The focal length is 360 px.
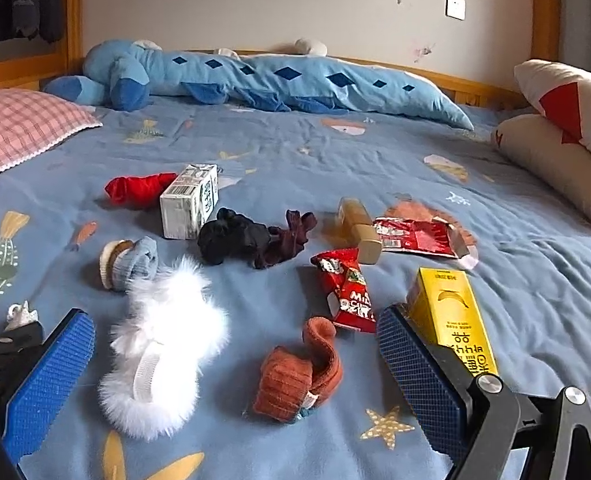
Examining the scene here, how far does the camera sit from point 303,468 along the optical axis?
185mm

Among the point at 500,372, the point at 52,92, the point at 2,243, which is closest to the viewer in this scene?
the point at 500,372

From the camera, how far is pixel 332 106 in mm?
1092

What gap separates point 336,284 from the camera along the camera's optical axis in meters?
0.295

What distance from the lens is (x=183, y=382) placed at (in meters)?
0.190

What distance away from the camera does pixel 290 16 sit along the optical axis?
112.7cm

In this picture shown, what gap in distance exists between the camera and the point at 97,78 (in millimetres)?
942

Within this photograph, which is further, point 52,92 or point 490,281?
point 52,92

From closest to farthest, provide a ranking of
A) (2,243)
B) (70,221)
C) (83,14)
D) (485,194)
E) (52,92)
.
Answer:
(2,243), (70,221), (485,194), (52,92), (83,14)

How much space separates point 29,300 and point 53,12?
119.2cm

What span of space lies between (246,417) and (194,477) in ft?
0.177

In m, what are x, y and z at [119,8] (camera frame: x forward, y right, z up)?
(1.037, -0.653, 0.903)

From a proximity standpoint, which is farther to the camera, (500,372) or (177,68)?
(177,68)

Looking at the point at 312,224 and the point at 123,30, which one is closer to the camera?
the point at 312,224

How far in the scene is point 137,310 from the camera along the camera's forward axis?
0.696 feet

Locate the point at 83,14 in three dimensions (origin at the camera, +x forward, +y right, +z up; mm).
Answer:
(1020, -822, 913)

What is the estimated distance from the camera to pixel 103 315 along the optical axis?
0.849ft

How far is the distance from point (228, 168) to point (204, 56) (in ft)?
2.309

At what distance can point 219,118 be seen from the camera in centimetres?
92.3

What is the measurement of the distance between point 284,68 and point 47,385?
1.146 m

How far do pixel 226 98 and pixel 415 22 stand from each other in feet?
2.703

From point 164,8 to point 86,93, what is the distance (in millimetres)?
473

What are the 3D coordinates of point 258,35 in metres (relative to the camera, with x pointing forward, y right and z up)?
(1.153, -0.112, 0.755)
